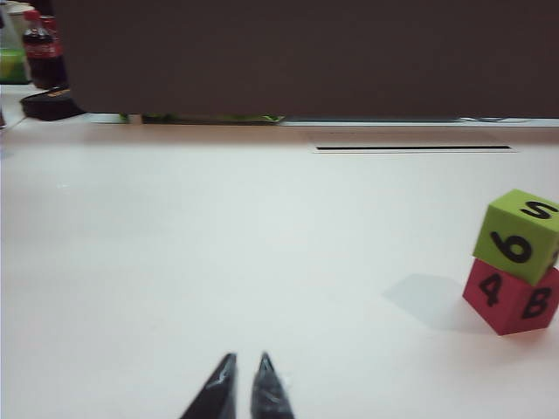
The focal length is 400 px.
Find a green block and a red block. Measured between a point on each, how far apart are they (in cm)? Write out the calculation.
Green block: pixel (517, 243), depth ≈ 30.3 cm
Red block: pixel (513, 305), depth ≈ 31.2 cm
Gap across the image ≈ 4.9 cm
Depth gap = 31.2 - 30.3 = 0.9 cm
Total distance = √(gap across the image² + depth gap²) = √(4.9² + 0.9²) = 5.0 cm
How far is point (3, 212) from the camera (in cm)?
44.9
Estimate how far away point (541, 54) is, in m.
0.788
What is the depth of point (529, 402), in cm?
27.1
